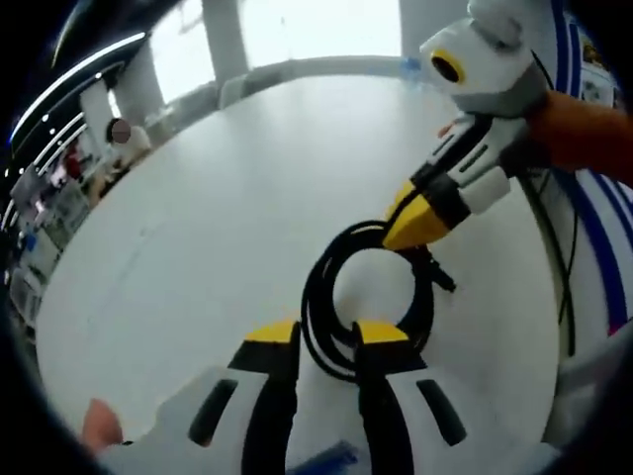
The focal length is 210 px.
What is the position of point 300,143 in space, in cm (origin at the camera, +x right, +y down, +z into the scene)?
(-4.9, -17.4, 38.6)

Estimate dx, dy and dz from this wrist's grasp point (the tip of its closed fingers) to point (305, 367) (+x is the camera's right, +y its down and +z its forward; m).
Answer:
(-0.012, 0.052, 0.010)

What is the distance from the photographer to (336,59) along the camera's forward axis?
1552mm

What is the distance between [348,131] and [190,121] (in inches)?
87.46

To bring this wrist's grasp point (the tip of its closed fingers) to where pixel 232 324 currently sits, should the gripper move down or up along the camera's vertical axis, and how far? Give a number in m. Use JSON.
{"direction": "down", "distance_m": 0.031}

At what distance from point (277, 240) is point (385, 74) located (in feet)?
6.771

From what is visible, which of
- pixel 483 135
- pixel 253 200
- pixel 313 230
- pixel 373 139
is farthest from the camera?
pixel 373 139

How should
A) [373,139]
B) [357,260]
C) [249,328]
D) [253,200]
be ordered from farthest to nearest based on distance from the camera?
[373,139] → [253,200] → [357,260] → [249,328]

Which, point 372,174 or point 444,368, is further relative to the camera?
point 372,174

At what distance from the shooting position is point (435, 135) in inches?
15.35

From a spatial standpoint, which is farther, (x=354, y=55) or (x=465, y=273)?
(x=354, y=55)

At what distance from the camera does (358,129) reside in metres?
0.419

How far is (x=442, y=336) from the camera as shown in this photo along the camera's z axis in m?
0.136

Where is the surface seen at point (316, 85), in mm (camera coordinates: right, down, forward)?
(-50, -816, 963)

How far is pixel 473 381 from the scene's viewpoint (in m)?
0.103

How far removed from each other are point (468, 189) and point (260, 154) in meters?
0.365

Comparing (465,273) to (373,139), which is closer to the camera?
(465,273)

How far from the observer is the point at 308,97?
2.368ft

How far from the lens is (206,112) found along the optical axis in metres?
1.753

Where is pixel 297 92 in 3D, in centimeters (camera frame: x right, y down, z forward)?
(-13.4, -67.5, 84.8)

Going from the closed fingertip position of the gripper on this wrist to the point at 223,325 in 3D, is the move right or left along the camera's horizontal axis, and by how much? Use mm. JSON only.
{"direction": "left", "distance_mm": 90}

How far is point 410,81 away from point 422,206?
1.282 metres

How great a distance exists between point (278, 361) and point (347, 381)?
0.082 metres

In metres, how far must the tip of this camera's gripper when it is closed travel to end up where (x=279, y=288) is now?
0.071

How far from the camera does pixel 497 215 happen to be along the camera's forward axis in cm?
21.5

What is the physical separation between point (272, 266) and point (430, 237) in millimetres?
145

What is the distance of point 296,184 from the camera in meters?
0.290
